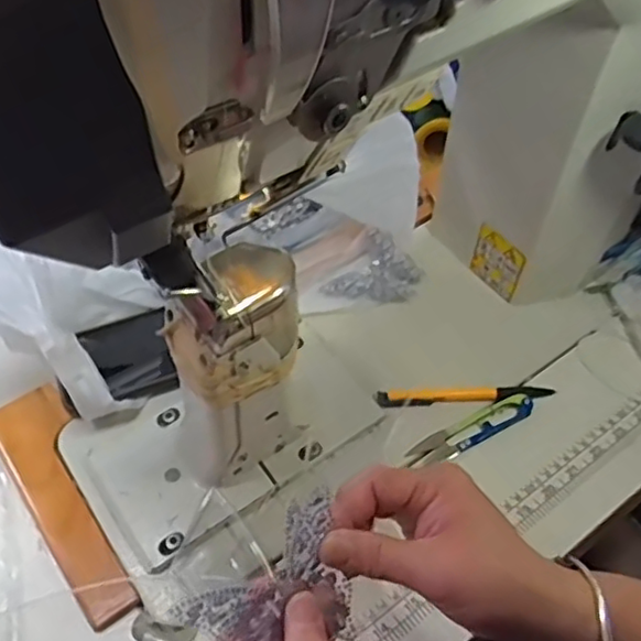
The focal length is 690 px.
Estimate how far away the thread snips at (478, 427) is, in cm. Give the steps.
Edge pixels: (406, 465), (533, 400)
True span across the line of sight ≈ 10.9 cm
Span in pixels = √((533 - 406)² + (465 - 400)²) = 143 px
Depth = focal length × true span / span in pixels = 690 × 10.9 / 143 = 52.6 cm
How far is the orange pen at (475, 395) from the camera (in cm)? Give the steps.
Edge pixels: (376, 400), (554, 390)
True span across the line of sight ≈ 13.9 cm
Span in pixels = √((554 - 376)² + (400 - 390)²) = 178 px
Depth = focal length × true span / span in pixels = 690 × 13.9 / 178 = 53.9 cm
